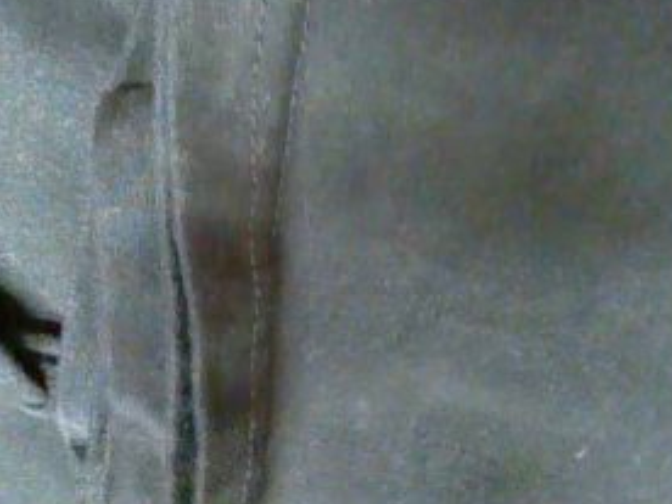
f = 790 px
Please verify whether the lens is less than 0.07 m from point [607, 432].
no
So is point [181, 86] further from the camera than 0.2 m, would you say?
no
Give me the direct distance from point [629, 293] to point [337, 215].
0.045 m
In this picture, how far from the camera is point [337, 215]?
0.129 m
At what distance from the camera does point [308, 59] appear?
0.119 m
